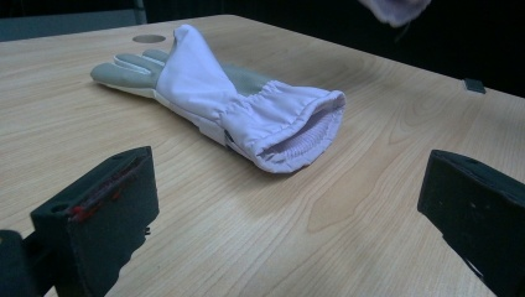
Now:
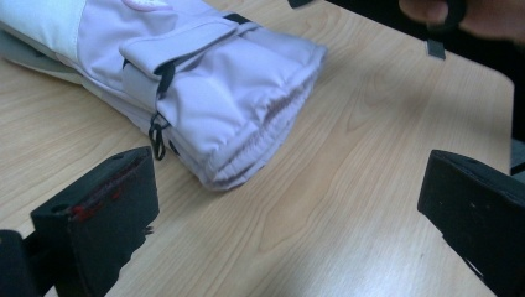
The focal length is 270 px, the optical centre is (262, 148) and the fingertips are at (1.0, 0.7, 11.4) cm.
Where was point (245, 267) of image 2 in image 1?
[294, 243]
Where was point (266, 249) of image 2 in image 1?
[314, 230]
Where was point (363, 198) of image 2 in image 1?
[411, 197]
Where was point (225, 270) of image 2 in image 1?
[275, 243]
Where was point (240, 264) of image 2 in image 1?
[289, 240]
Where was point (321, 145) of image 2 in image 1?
[364, 153]
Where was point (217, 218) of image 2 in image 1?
[267, 201]
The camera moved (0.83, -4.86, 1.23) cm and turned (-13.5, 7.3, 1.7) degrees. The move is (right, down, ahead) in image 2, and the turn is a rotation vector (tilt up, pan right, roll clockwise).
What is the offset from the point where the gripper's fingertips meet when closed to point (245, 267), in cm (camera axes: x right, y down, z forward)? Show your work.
In image 1: (294, 243)
Lens distortion: small
With the camera's turn undone = (294, 243) rotated by (13.5, -7.3, -1.7) degrees = (260, 175)
Shift in y = 175 - 267 = -92 px
Pixels from centre = 175 - 148 = 27 px
Depth = (focal length * move down - pixels from centre * move ahead) / shift = (270 * (-4.86) - 27 * 1.23) / (-92) = (-1312.2 - 33.21) / (-92) = -1345.41 / (-92) = 14.6 cm
Right of the camera = (x - centre x) * depth / focal length = (245 - 262) * 14.6 / 270 = -0.9 cm
Down from the camera = (y - centre y) * depth / focal length = (267 - 148) * 14.6 / 270 = 6.4 cm
Offset = (right, down, depth) - fingertips = (-0.9, 6.4, 14.6) - (1.0, 0.7, 11.4) = (-1.9, 5.7, 3.2) cm
Between the fingers? no
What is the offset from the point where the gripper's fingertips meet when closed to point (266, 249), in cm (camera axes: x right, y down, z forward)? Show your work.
In image 1: (314, 230)
Lens distortion: small
With the camera's turn undone = (314, 230) rotated by (13.5, -7.3, -1.7) degrees = (279, 162)
Shift in y = 162 - 249 = -87 px
Pixels from centre = 162 - 148 = 14 px
Depth = (focal length * move down - pixels from centre * move ahead) / shift = (270 * (-4.86) - 14 * 1.23) / (-87) = (-1312.2 - 17.22) / (-87) = -1329.42 / (-87) = 15.3 cm
Right of the camera = (x - centre x) * depth / focal length = (266 - 262) * 15.3 / 270 = 0.2 cm
Down from the camera = (y - centre y) * depth / focal length = (249 - 148) * 15.3 / 270 = 5.7 cm
Offset = (right, down, depth) - fingertips = (0.2, 5.7, 15.3) - (1.0, 0.7, 11.4) = (-0.8, 5.0, 3.9) cm
Between the fingers? no
